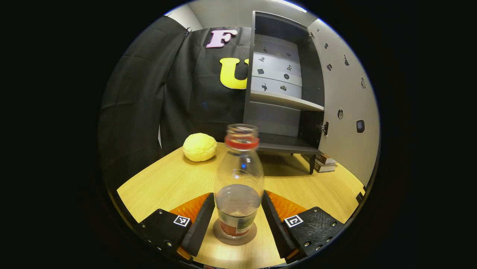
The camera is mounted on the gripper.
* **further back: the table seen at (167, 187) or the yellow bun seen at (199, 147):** yellow bun
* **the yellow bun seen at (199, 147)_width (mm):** 149
